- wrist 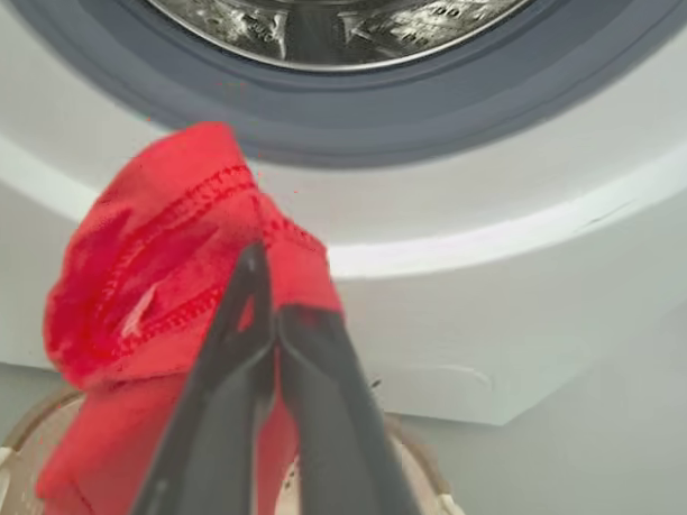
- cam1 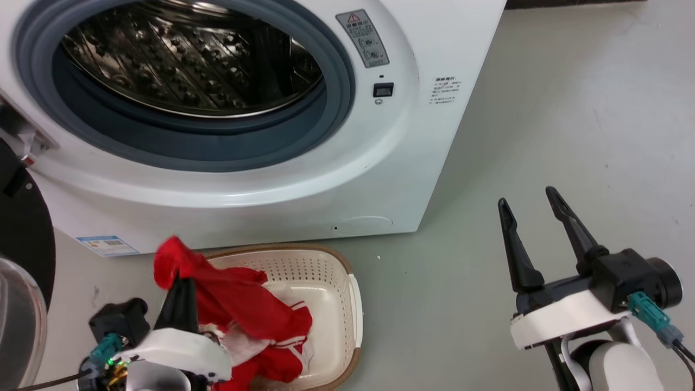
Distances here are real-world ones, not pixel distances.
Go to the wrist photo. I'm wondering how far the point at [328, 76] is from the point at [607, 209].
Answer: Roughly 7.3 inches.
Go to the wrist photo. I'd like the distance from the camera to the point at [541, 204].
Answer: Roughly 13.7 inches.
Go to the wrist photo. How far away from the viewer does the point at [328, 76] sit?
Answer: Roughly 14.0 inches.
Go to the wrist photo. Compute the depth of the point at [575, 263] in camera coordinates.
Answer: Roughly 14.4 inches.
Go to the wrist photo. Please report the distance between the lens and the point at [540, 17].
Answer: Roughly 12.0 inches.
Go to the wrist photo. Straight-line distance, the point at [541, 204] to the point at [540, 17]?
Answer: Roughly 4.3 inches.
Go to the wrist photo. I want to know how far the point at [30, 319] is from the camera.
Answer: Roughly 16.2 inches.
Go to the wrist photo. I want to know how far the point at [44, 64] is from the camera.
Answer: Roughly 10.3 inches.
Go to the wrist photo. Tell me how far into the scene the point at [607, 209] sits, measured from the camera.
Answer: Roughly 13.1 inches.
